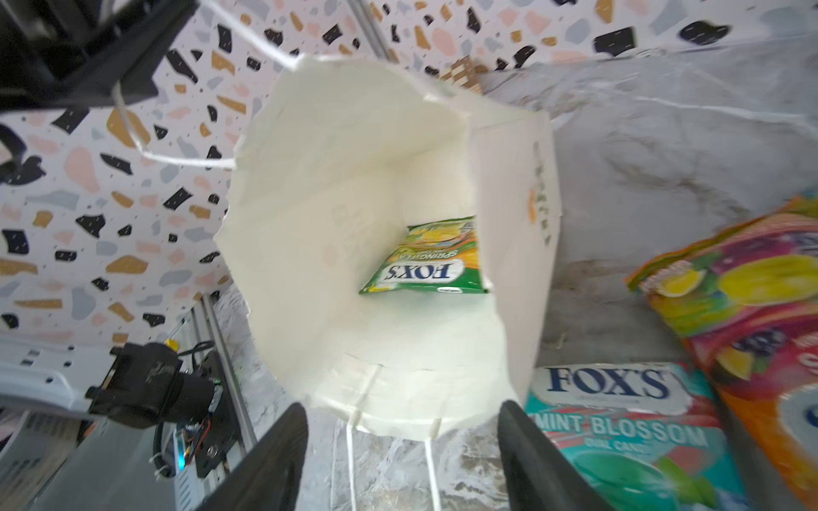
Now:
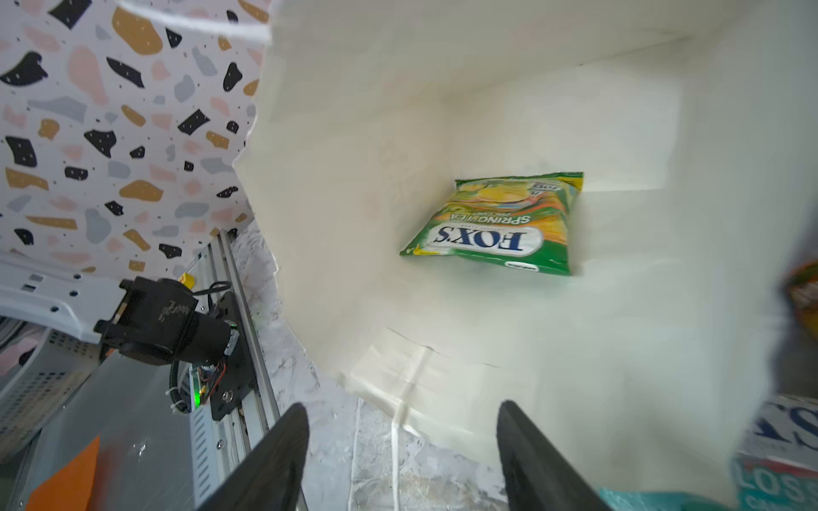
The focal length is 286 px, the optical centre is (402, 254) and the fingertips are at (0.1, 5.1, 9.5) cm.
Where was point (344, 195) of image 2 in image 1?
[306, 251]
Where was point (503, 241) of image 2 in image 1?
[435, 272]
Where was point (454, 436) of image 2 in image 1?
[394, 426]
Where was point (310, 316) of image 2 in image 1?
[281, 349]
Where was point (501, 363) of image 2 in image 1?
[433, 367]
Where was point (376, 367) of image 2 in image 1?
[336, 386]
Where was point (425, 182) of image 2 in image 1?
[378, 231]
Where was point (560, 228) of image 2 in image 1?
[478, 257]
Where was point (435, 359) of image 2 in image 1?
[384, 372]
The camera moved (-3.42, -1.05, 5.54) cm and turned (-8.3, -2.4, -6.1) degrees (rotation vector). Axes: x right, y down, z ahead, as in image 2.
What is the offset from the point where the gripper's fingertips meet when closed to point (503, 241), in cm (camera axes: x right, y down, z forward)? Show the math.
In image 1: (435, 272)
Lens distortion: small
With the camera's turn undone = (435, 272) rotated by (8.3, 2.4, 6.1) degrees = (447, 235)
Parallax in x = 447 - 503 = -56 px
Pixels from centre = 447 - 402 = 45 px
Depth = (focal length · move right - pixels from centre · move ahead) / parallax = (286 · (-3.42) - 45 · 5.54) / (-56) = (-978.12 - 249.3) / (-56) = -1227.42 / (-56) = 21.9 cm
Right of the camera = (x - centre x) · depth / focal length = (503 - 402) · 21.9 / 286 = 7.7 cm
Down from the camera = (y - centre y) · depth / focal length = (241 - 254) · 21.9 / 286 = -1.0 cm
Offset = (right, down, depth) - fingertips = (7.7, -1.0, 21.9) - (0.1, 5.1, 9.5) = (7.6, -6.1, 12.4) cm
Is that point where the fingertips would close? no
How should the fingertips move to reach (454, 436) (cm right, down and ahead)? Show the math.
In image 1: (394, 426)
Lens distortion: small
With the camera's turn undone = (394, 426) rotated by (8.3, 2.4, 6.1) degrees = (391, 373)
Parallax in x = 391 - 454 = -63 px
Pixels from centre = 391 - 402 = -11 px
Depth = (focal length · move right - pixels from centre · move ahead) / parallax = (286 · (-3.42) - (-11) · 5.54) / (-63) = (-978.12 - (-60.94)) / (-63) = -917.18 / (-63) = 14.6 cm
Right of the camera ≈ 2.6 cm
Down from the camera ≈ 8.7 cm
Offset = (right, down, depth) - fingertips = (2.6, 8.7, 14.6) - (0.1, 5.1, 9.5) = (2.5, 3.6, 5.1) cm
Is that point where the fingertips would close? no
